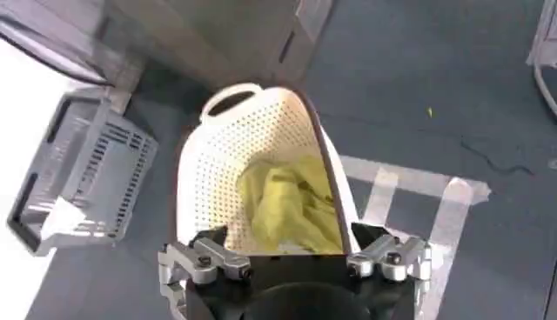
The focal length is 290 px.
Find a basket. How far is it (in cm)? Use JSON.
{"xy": [91, 163], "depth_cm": 61.7}
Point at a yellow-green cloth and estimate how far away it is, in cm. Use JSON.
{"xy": [285, 190], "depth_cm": 46.2}
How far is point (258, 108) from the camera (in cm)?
44.8
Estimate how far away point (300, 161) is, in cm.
48.4
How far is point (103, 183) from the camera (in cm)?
64.5
